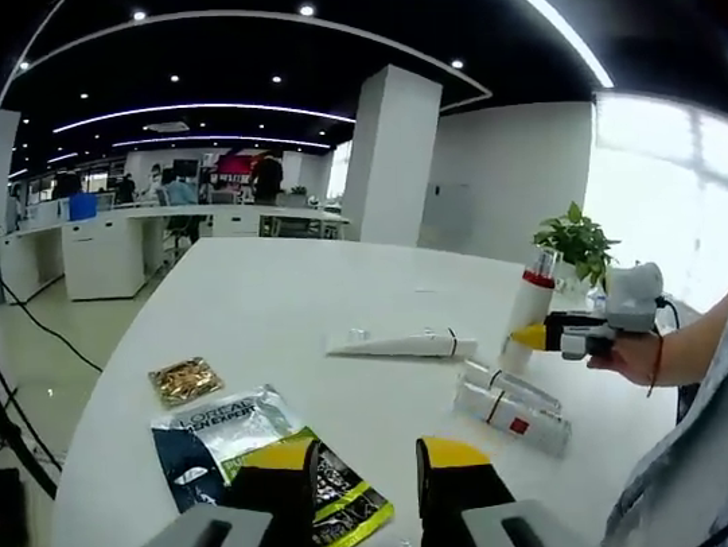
Operator: Is the white tube at column 400, row 345 farther from the camera than the potted plant at column 575, row 244, or is it the other way around?
Robot: The potted plant, it's more distant.
Operator: the depth at the bench at column 268, row 305 in m?
Robot: 0.413 metres, roughly.
Operator: Quick sanity check: the spot at pixel column 403, row 375 more than 0.4 metres out from the camera? Reply YES or NO.
Robot: NO
Operator: Length of the straight line joining the potted plant at column 575, row 244 and the pump bottle at column 528, row 303 in m?
Robot: They're about 0.870 metres apart.
Operator: How far from the camera would you say the small gold sachet at column 183, row 377 is in m?
Robot: The depth is 0.213 metres.
